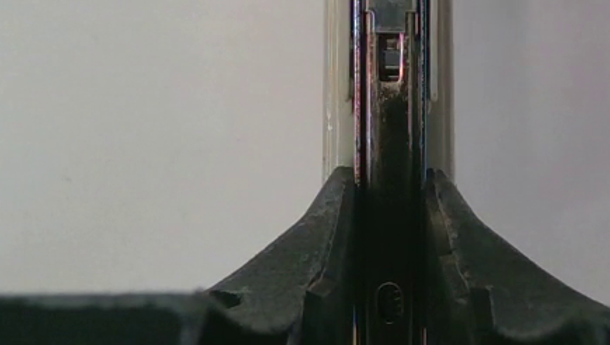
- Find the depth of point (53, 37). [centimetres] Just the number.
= 23.7
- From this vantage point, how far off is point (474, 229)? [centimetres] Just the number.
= 10.0
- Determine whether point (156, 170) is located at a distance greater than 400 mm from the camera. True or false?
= false
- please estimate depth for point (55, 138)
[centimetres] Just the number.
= 24.9
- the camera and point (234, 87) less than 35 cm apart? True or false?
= true
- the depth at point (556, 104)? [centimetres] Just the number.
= 29.9
